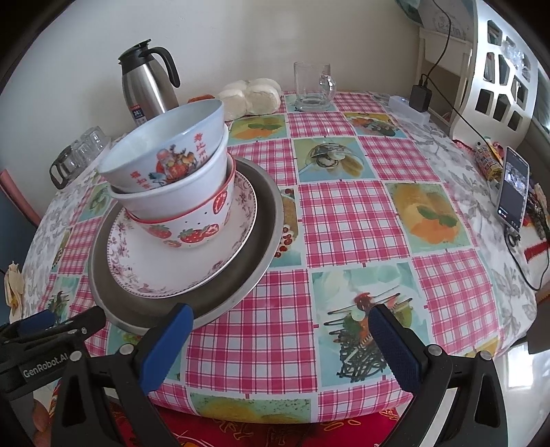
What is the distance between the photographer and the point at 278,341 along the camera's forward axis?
0.175m

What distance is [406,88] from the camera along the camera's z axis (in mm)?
465

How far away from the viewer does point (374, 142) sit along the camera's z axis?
1.051ft

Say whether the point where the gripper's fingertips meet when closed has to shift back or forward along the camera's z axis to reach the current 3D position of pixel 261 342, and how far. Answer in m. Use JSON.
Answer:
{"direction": "forward", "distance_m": 0.046}

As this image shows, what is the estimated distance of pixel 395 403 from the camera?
0.428 feet

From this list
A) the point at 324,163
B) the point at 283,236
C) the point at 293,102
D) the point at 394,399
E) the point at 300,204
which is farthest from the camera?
the point at 293,102

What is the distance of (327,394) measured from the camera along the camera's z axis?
0.144m

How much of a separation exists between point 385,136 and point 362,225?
9.13 inches

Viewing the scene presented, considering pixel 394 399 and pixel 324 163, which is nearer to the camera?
pixel 394 399

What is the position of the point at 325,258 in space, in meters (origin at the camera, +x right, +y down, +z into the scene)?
(0.048, 0.017, 0.217)

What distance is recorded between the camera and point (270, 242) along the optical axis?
0.558 ft

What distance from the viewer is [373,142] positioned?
322 millimetres

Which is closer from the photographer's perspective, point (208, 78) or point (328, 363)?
point (328, 363)

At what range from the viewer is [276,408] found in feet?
0.463

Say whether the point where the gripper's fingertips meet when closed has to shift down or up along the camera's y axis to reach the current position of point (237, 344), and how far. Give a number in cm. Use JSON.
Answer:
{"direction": "down", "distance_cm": 5.7}

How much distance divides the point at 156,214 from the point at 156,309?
0.077m

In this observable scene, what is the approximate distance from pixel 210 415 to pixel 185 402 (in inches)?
1.08

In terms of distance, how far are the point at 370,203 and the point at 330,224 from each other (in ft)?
0.214

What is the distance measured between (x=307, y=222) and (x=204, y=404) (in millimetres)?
224

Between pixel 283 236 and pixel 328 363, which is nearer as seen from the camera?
pixel 328 363

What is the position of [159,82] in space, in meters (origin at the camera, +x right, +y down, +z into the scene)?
(-0.278, -0.372, 0.326)

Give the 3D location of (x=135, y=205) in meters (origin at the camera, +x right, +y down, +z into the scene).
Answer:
(-0.103, -0.026, 0.125)

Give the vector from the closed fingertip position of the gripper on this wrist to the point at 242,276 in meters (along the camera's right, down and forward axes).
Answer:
(-0.029, -0.010, 0.030)

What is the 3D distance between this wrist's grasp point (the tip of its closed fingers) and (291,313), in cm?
6.7

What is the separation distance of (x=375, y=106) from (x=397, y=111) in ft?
0.201

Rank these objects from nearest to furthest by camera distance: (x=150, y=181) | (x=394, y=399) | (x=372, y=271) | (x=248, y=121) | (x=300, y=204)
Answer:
(x=150, y=181), (x=394, y=399), (x=372, y=271), (x=300, y=204), (x=248, y=121)

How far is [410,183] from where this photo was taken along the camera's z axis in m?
0.262
